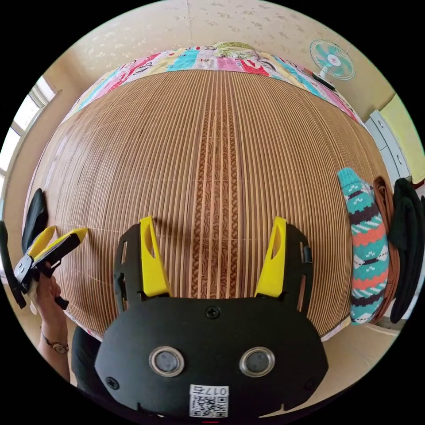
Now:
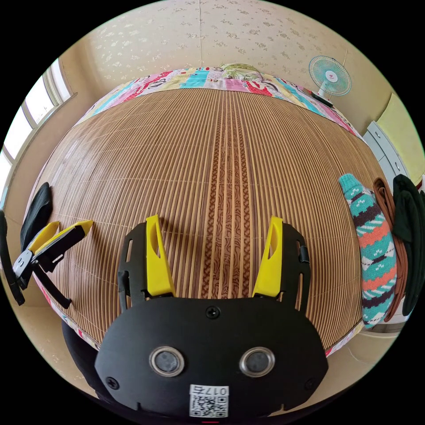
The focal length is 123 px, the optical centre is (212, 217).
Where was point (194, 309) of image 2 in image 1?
on the gripper
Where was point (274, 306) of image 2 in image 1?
on the gripper
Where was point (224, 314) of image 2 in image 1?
on the gripper
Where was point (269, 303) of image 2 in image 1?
on the gripper
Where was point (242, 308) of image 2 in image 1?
on the gripper
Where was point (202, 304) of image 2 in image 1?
on the gripper
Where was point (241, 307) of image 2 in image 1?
on the gripper
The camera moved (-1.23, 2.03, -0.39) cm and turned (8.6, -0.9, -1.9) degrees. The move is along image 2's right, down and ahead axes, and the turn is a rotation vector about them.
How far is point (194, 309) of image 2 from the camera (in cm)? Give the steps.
Match in image 1: it moves with the camera, so can't triangulate
Estimated depth ≈ 4.4 cm
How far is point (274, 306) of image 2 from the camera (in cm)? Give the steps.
Match in image 1: it moves with the camera, so can't triangulate
Estimated depth ≈ 4.3 cm
